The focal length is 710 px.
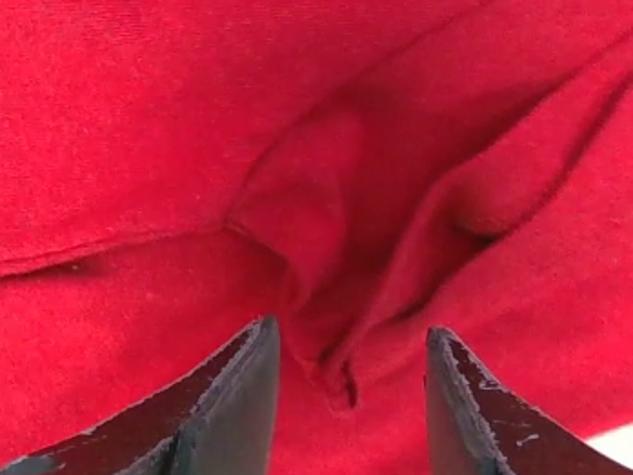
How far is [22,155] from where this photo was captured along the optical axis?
0.533 feet

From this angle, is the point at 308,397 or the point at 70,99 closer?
the point at 70,99

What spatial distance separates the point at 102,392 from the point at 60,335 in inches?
0.77

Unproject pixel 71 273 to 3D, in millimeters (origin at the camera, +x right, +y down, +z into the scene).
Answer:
(-54, 8, 164)

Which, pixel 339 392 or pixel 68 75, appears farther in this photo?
pixel 339 392

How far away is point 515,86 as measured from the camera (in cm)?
17.7

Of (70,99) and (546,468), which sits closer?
(546,468)

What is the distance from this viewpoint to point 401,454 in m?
0.211

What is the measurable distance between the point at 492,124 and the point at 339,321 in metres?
0.062

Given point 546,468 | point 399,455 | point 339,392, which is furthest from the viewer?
point 399,455

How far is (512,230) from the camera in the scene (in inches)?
6.77

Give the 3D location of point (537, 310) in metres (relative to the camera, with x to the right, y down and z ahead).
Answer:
(0.066, 0.022, 0.208)

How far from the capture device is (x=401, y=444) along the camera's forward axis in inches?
8.26

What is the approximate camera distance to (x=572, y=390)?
8.90 inches

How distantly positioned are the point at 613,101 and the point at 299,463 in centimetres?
13.0

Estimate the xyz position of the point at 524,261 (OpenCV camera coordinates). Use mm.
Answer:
(52, 6, 174)

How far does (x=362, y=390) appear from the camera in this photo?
197 mm

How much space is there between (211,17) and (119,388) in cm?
9.1

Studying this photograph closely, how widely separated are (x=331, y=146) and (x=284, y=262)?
2.9cm

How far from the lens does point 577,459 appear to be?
7.8 cm

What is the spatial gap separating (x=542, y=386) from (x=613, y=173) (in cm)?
7.9

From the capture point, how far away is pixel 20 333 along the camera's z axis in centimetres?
16.5

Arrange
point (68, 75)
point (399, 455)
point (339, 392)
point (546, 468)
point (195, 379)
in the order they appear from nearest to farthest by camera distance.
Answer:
point (546, 468) < point (195, 379) < point (68, 75) < point (339, 392) < point (399, 455)
